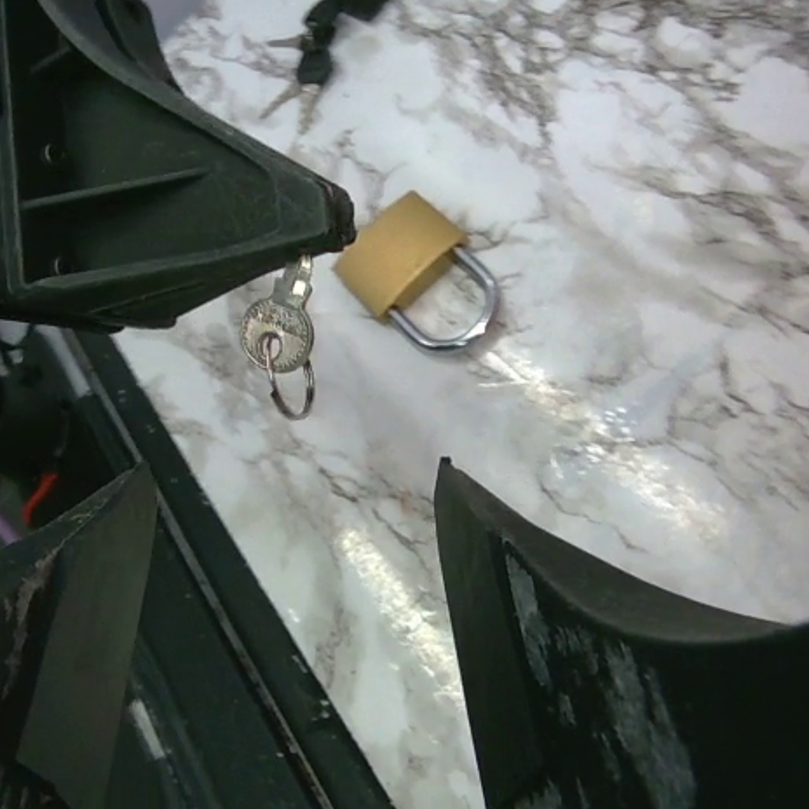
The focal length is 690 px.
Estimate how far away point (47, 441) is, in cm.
46.0
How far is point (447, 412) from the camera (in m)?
0.358
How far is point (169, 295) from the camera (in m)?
0.177
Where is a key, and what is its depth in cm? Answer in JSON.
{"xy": [279, 314], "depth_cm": 15.5}
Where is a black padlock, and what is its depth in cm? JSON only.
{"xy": [361, 7], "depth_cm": 47.3}
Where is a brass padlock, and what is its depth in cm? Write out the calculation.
Location: (396, 257)
Opposite edges: (390, 321), (464, 232)
Apparent size = sqrt((464 - 390)^2 + (321 - 232)^2) = 116 px
Physical size ≈ 6.2 cm
Depth = focal length * physical size / apparent size = 690 * 6.2 / 116 = 36.9 cm
